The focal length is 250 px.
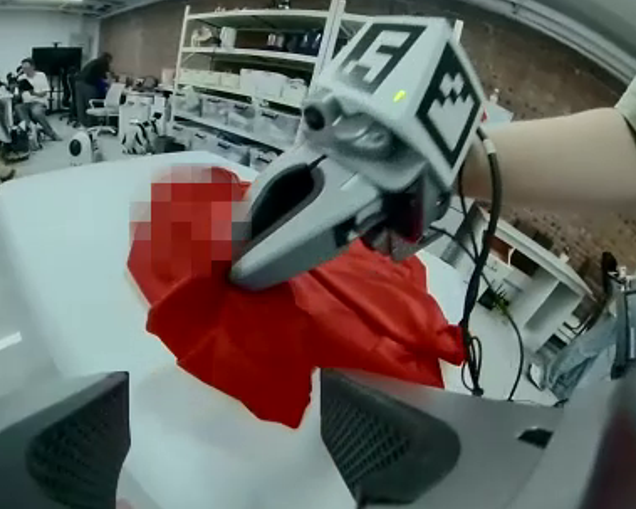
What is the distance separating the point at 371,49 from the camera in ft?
0.426

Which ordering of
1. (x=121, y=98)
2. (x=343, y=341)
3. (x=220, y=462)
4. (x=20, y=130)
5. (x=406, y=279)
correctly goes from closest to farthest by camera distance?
(x=220, y=462), (x=343, y=341), (x=406, y=279), (x=20, y=130), (x=121, y=98)

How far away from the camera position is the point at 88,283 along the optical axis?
0.197 metres

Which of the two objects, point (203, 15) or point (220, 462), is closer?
point (220, 462)

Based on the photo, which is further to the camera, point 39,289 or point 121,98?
point 121,98

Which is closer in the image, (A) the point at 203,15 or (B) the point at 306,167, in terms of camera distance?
(B) the point at 306,167

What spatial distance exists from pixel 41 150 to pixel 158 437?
4023 millimetres

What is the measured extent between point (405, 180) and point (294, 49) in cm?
267.6

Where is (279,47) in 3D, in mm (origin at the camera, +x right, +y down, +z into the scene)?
(-248, -2057, 2101)

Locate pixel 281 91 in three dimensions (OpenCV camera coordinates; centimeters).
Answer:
(-27.5, -158.4, 220.4)

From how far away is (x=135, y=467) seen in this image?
109 millimetres

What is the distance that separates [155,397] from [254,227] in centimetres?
15.6

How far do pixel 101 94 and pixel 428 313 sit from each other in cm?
532.9

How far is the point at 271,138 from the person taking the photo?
235.2cm

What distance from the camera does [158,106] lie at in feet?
9.530

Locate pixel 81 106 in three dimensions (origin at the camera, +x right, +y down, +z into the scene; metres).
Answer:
(-3.798, -2.624, 2.641)

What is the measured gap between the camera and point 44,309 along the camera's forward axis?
148 millimetres

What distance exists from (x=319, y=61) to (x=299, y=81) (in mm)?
281

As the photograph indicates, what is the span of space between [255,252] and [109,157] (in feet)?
11.279

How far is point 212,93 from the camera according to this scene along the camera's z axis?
2.508m

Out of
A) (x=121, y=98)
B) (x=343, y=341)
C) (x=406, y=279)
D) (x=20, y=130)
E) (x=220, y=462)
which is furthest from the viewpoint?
(x=121, y=98)

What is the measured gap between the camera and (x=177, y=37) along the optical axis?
9.782ft

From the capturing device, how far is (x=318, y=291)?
32.0 cm
